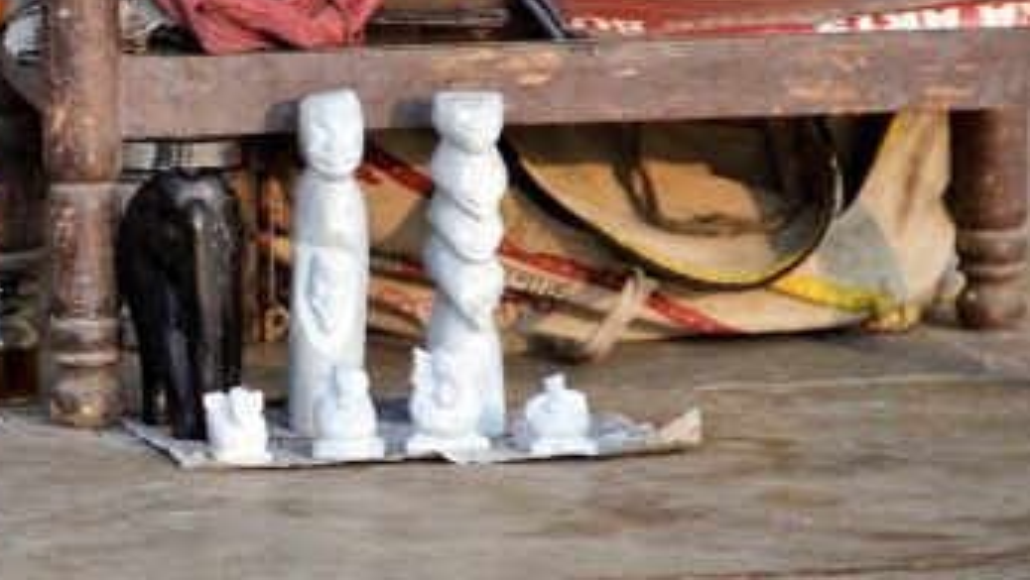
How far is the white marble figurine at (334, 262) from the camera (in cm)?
864.1
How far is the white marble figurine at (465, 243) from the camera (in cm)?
865.2
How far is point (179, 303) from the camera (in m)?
8.70
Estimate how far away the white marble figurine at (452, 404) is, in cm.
859.4
